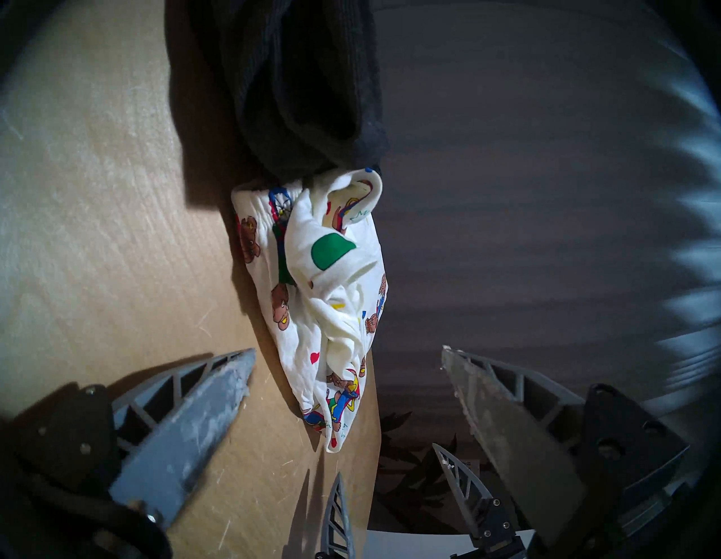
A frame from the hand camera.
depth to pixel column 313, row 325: 0.172 meters
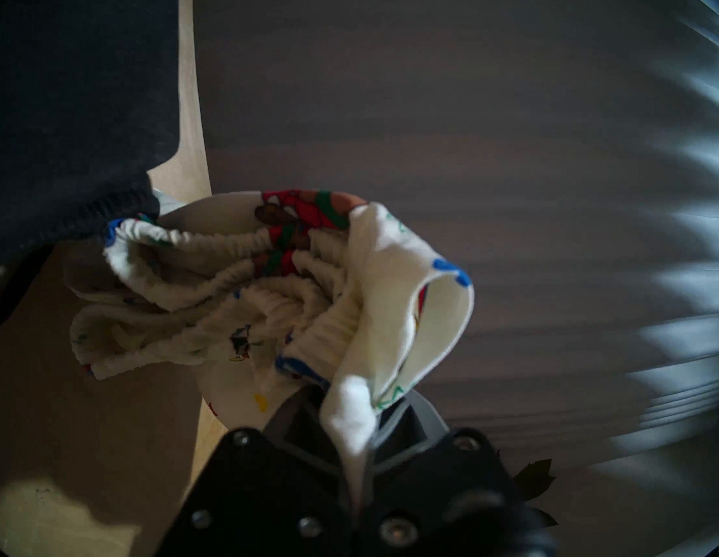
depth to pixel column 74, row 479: 0.144 meters
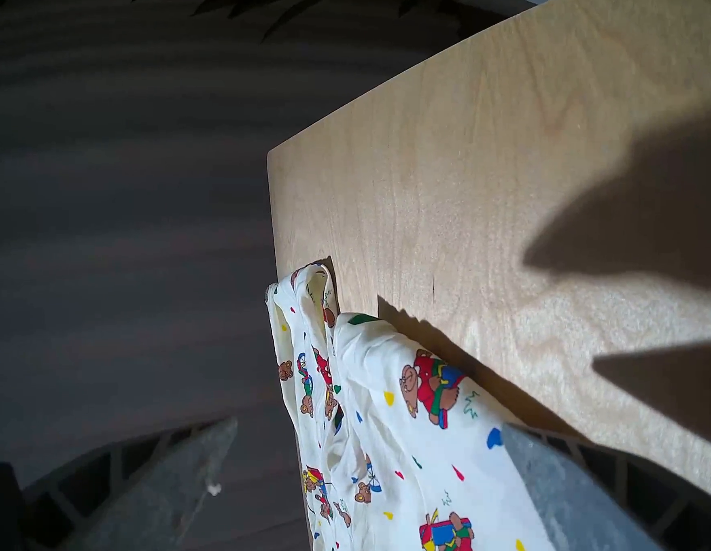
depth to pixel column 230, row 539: 1.160 meters
